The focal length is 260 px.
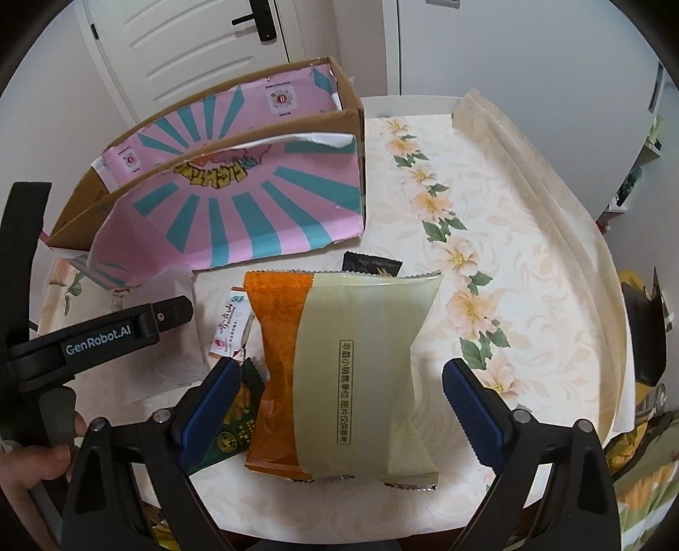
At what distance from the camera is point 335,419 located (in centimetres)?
9.2

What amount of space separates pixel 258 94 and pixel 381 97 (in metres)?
0.14

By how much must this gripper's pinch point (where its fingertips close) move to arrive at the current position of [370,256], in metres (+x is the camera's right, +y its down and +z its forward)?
(0.021, -0.060, 0.057)

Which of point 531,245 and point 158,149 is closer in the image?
point 531,245

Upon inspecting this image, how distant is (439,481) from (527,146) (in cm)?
27.5

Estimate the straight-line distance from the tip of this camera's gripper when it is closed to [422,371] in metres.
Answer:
0.05

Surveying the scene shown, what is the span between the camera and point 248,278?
5.44 inches

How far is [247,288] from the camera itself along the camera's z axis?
0.440 feet

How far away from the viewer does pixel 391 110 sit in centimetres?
26.4

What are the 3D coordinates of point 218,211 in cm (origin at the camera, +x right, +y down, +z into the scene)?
(-7.9, -5.1, 15.2)

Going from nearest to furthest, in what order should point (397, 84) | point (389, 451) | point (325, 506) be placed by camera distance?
1. point (389, 451)
2. point (325, 506)
3. point (397, 84)

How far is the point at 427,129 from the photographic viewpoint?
0.26 meters

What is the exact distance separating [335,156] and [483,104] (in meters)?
0.22

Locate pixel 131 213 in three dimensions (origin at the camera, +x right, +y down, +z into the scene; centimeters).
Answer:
(-14.2, -5.2, 12.9)

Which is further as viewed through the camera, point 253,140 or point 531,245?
point 531,245

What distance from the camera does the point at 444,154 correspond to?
0.24 m

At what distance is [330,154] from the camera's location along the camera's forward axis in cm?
12.9

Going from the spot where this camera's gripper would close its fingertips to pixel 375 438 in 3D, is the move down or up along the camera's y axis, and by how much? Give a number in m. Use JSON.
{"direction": "down", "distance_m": 0.022}

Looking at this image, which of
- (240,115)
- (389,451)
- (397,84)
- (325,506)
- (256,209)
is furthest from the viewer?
(397,84)

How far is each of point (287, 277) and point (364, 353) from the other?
61 mm

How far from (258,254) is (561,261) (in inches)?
9.90

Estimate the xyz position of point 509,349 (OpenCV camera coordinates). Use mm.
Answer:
(112, 39, 142)

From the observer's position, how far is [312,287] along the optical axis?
4.95 inches

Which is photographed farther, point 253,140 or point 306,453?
point 253,140

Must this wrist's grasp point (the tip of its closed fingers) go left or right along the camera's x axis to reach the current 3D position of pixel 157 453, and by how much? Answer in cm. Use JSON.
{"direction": "left", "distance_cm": 5.0}

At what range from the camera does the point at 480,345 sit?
0.15 m

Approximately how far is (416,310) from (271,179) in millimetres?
107
